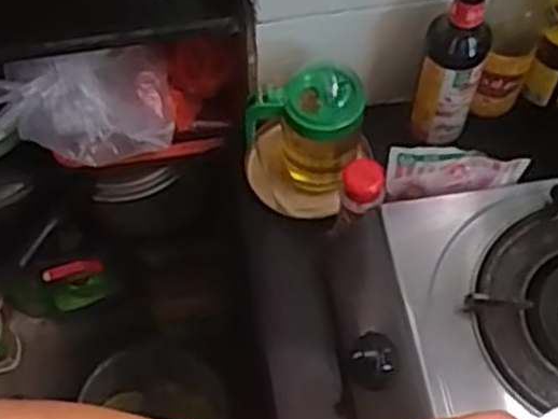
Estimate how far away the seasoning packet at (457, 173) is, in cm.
80.4
